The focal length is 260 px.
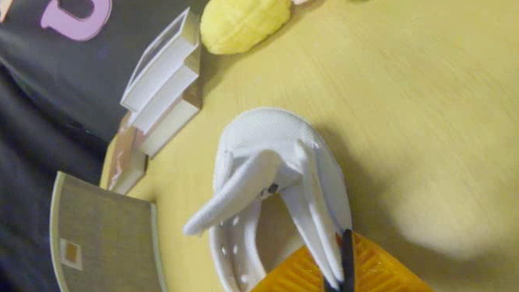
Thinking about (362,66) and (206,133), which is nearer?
(362,66)

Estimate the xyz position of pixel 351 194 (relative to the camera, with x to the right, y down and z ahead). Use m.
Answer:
(0.068, 0.043, 0.183)

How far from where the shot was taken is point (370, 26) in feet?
0.844

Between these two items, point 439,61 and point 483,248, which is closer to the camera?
point 483,248

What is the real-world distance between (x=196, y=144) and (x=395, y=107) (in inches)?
11.45

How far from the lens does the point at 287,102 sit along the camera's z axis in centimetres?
28.9

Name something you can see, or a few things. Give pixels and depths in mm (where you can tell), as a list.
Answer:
- yellow wooden table (478, 106): 137 mm
- yellow knobbly plush (244, 14): 343 mm
- white perforated shoe (274, 177)

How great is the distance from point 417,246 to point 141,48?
941 mm

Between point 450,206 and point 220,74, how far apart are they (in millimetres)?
426

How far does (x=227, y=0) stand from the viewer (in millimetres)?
355

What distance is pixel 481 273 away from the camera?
9.3 centimetres

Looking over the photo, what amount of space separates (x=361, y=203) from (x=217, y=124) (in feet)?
0.834

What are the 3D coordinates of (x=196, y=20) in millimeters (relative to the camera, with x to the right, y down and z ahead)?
(-159, -297, 485)

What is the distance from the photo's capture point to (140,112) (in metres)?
0.429

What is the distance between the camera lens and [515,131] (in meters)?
0.110

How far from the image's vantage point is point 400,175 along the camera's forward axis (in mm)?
163

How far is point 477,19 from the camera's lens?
0.159 meters

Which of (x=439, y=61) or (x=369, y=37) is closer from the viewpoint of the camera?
(x=439, y=61)
